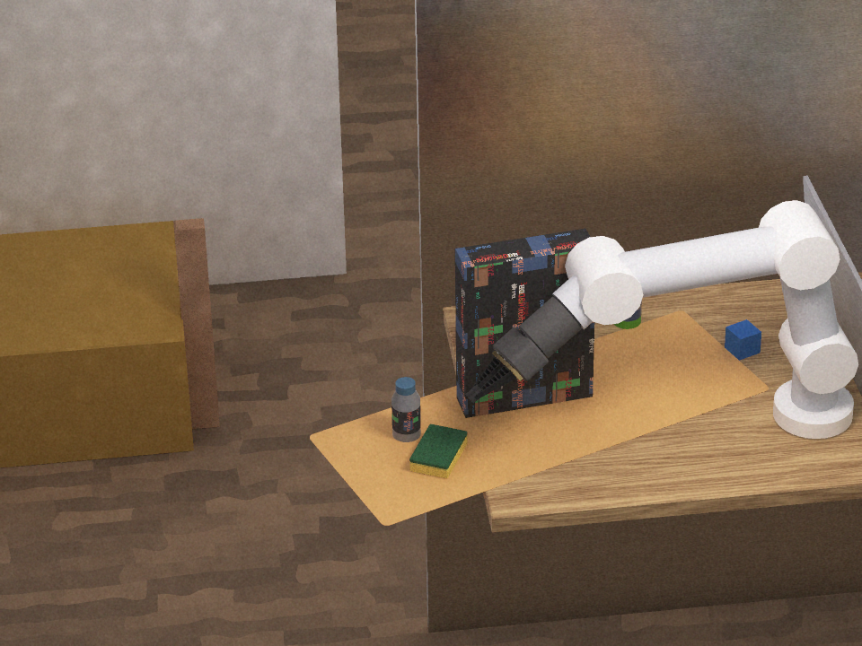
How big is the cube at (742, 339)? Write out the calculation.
Actual size: about 6.3 cm
Edge pixels: (724, 346), (761, 333)
Size in pixels = sqrt((761 - 724)^2 + (346 - 333)^2) = 39 px
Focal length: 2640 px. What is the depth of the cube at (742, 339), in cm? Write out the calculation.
Depth = focal length * actual size / size in pixels = 2640 * 6.3 / 39 = 426.5 cm
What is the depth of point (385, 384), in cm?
565.4
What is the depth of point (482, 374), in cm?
391.1
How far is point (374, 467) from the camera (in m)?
3.958
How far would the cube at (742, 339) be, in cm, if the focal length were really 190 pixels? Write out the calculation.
Depth = focal length * actual size / size in pixels = 190 * 6.3 / 39 = 30.7 cm
